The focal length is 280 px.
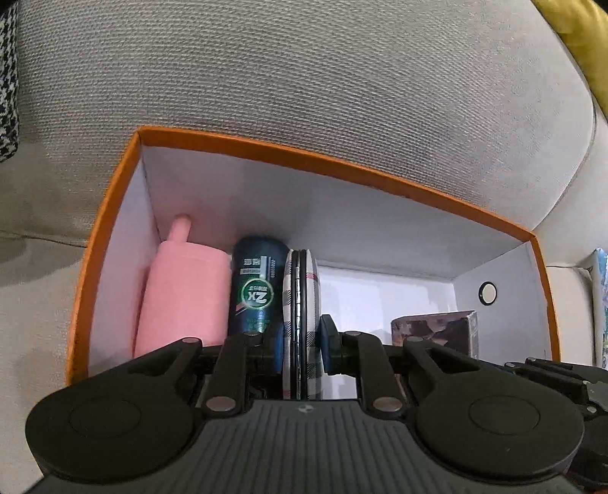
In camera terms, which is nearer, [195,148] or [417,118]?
[195,148]

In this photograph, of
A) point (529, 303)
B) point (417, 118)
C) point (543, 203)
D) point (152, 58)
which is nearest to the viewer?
point (152, 58)

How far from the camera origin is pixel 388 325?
22.6cm

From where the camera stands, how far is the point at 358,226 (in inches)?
7.01

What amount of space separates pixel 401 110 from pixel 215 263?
0.457ft

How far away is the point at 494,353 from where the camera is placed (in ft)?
0.68

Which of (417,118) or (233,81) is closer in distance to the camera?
(233,81)

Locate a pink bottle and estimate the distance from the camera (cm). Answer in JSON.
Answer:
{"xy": [182, 300], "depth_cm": 13.7}

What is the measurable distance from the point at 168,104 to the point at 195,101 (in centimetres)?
1.4

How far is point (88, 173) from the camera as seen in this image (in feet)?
0.44

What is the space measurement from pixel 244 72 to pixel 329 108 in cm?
4.9

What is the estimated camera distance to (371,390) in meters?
0.07

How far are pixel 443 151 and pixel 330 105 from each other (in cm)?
9.0

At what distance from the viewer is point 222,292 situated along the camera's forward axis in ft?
0.51

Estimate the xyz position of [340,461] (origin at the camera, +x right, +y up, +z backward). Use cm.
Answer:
(0.7, -3.9, -4.2)

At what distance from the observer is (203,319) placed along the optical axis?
13.8cm

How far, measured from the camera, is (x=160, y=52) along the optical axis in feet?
0.32

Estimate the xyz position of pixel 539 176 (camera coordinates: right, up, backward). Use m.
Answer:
(0.242, 0.078, -0.210)
